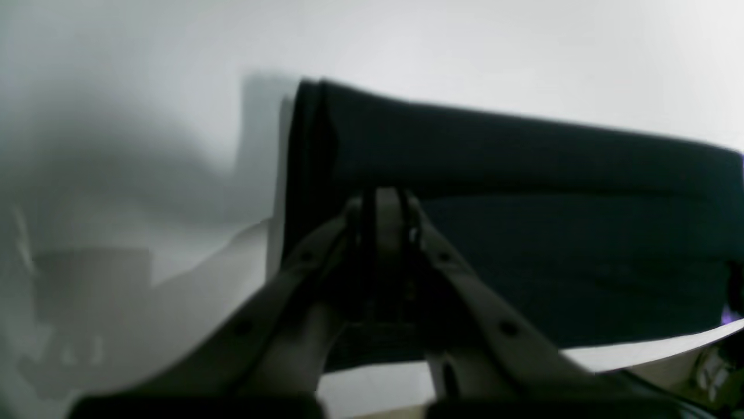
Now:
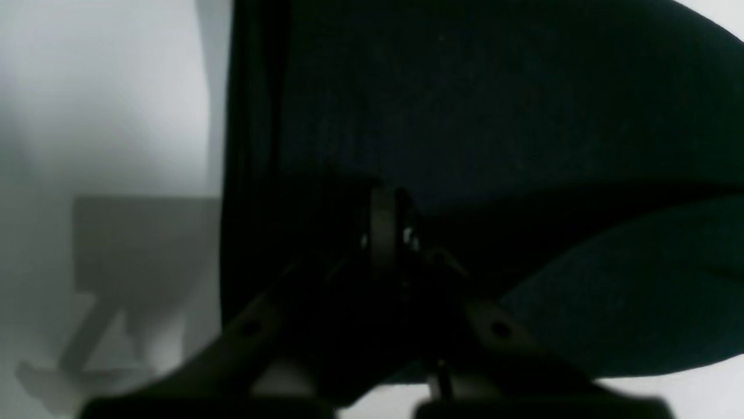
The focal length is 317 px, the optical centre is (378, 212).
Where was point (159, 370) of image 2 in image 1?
[271, 241]
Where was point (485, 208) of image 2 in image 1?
[468, 127]
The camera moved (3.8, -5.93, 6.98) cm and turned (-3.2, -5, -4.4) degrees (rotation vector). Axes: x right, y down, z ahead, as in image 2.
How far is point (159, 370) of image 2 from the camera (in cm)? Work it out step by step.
Same point in image 1: (271, 241)
Lens distortion: small
Corrected for the turn = (271, 241) rotated by (3.2, 5, 4.4) degrees = (300, 216)
Shift in y = 216 - 370 = -154 px
Pixels from centre = 216 - 212 = 4 px
Depth = (focal length × move down - pixels from centre × move ahead) / shift = (317 × (-5.93) - 4 × 6.98) / (-154) = (-1879.81 - 27.92) / (-154) = -1907.73 / (-154) = 12.4 cm
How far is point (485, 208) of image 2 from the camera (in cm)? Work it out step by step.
Same point in image 1: (468, 127)
Lens distortion: small
Corrected for the turn = (468, 127) rotated by (3.2, 5, 4.4) degrees = (508, 113)
Shift in y = 113 - 208 = -95 px
Pixels from centre = 113 - 212 = -99 px
Depth = (focal length × move down - pixels from centre × move ahead) / shift = (317 × (-5.93) - (-99) × 6.98) / (-95) = (-1879.81 - (-691.02)) / (-95) = -1188.79 / (-95) = 12.5 cm
